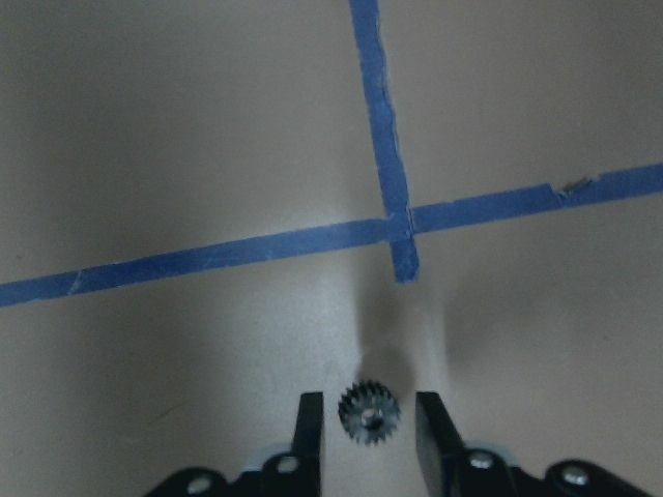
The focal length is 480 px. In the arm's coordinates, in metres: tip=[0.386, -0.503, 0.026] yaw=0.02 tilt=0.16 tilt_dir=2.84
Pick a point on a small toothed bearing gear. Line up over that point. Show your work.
Small toothed bearing gear: at (368, 417)
Going straight down, the gripper lands at: (375, 389)
Offset right in the picture ≈ -0.003 m
Offset up in the picture ≈ -0.011 m
Picture right, in the arm's axes = (cos(yaw), sin(yaw)) = (cos(0.02), sin(0.02)) = (1.000, 0.020)
Picture up, in the arm's axes = (-sin(yaw), cos(yaw)) = (-0.020, 1.000)
Move = offset right * picture right + offset up * picture up = -0.003 * (1.000, 0.020) + (-0.011) * (-0.020, 1.000) = (-0.003, -0.011) m
New position = tip + move = (0.386, -0.503) + (-0.003, -0.011) = (0.383, -0.514) m
Distance to move = sqrt((-0.003)^2 + (-0.011)^2) = 0.011 m
Lined up before the move (within 0.02 m)? 0.011 < 0.02, so yes
